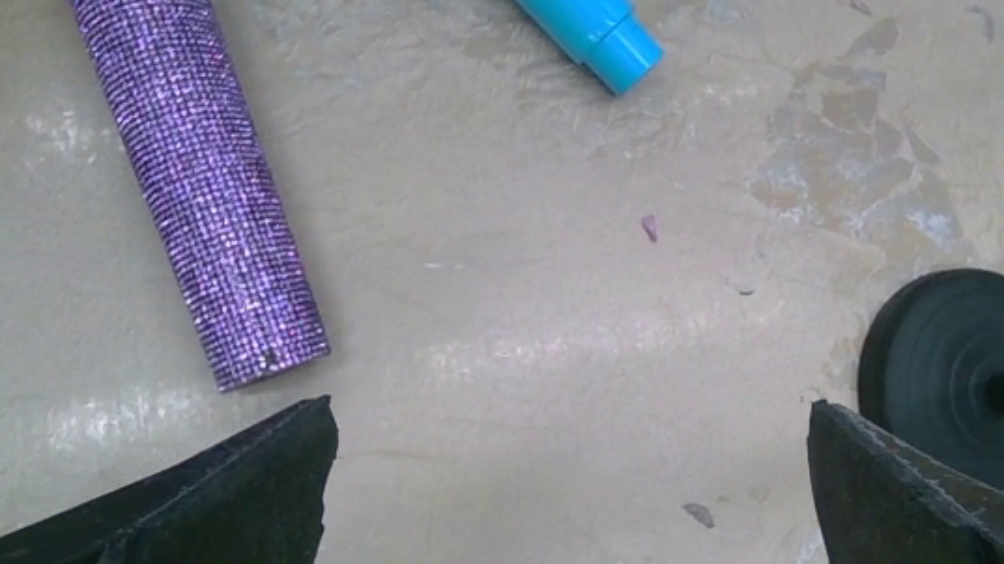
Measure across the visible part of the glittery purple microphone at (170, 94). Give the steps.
Actual size ≈ 3.8 cm
Opposite edges: (114, 115), (235, 72)
Size in the image = √((235 − 114)² + (115 − 72)²) = 128 px
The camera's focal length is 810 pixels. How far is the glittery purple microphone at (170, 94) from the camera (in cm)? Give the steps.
Distance from the camera = focal length × actual size ÷ size in the image = 810 × 3.8 ÷ 128 = 24.0 cm
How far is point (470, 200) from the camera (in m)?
0.303
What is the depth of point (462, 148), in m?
0.305
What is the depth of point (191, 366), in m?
0.268
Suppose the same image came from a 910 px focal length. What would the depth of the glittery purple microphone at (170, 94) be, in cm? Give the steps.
Distance from the camera = focal length × actual size ÷ size in the image = 910 × 3.8 ÷ 128 = 27.0 cm
